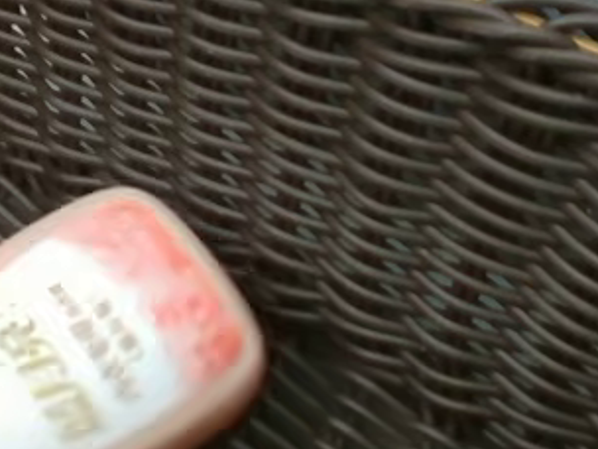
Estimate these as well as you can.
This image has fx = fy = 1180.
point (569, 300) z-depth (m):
0.220
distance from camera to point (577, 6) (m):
0.193
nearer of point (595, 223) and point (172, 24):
point (595, 223)
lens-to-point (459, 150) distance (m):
0.214
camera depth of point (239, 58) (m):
0.232
